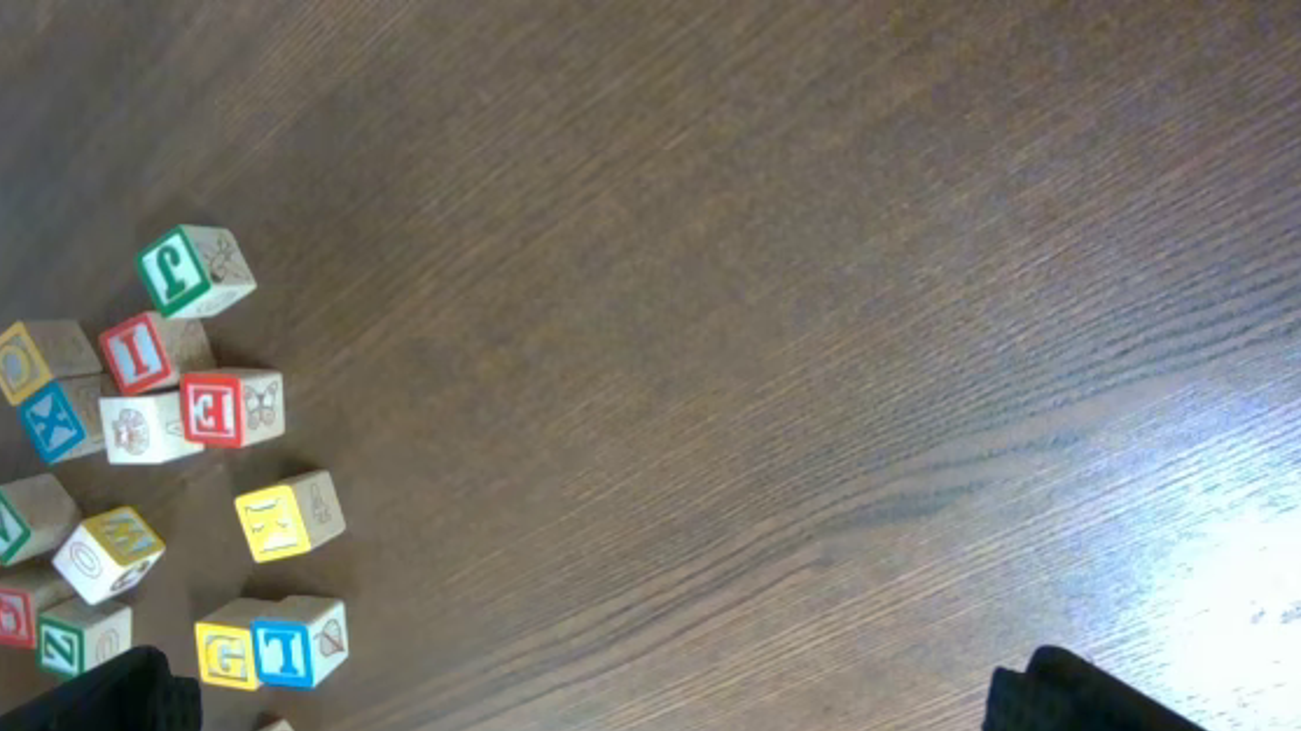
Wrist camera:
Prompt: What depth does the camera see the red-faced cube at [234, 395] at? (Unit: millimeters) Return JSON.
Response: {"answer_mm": 321}

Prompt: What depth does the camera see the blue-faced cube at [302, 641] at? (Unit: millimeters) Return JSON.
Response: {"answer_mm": 333}

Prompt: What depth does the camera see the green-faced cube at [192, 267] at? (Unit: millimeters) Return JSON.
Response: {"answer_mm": 315}

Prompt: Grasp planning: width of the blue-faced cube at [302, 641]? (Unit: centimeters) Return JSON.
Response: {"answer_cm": 4.1}

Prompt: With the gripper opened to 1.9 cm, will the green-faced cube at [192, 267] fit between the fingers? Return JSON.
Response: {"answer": false}

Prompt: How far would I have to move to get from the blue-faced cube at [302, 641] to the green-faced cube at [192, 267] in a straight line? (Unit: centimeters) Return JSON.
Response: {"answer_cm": 16.7}

